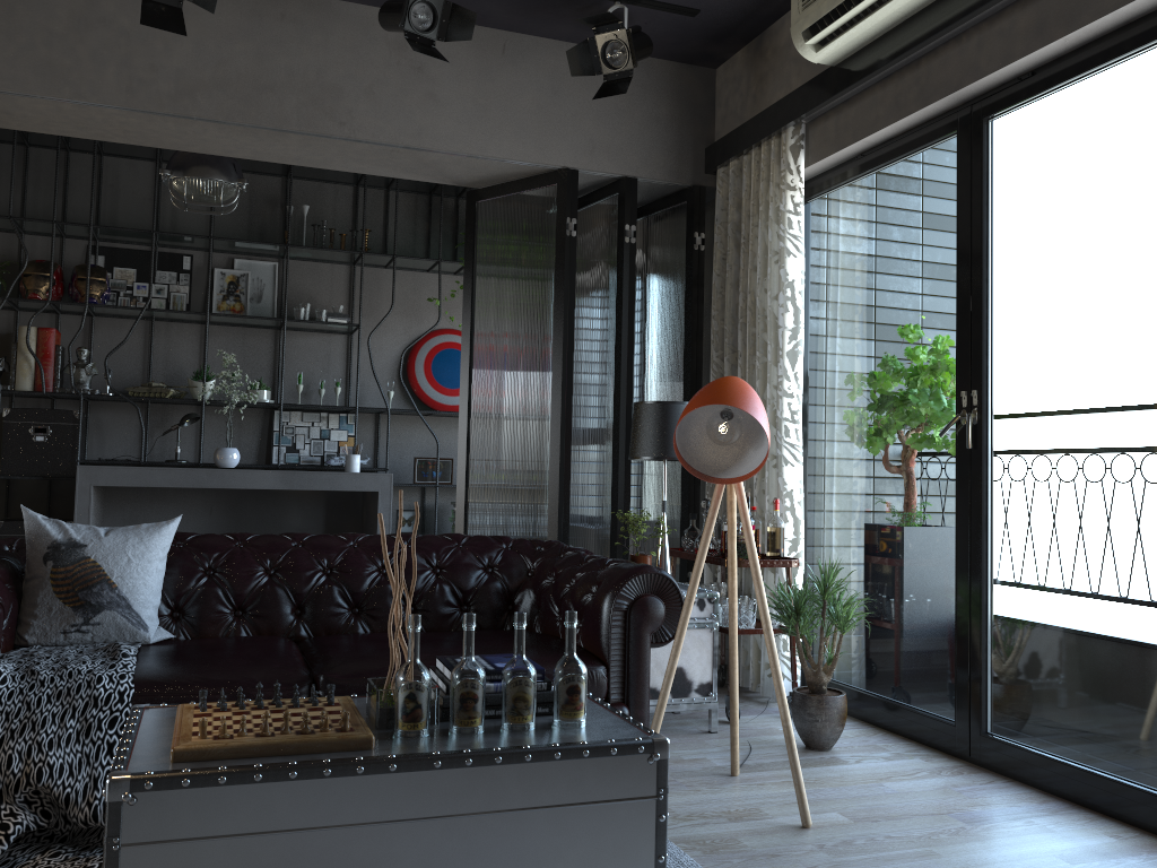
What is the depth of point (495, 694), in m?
2.703
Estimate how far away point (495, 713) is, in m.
2.708
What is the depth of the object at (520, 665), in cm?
249.9
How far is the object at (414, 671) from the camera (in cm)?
240.9
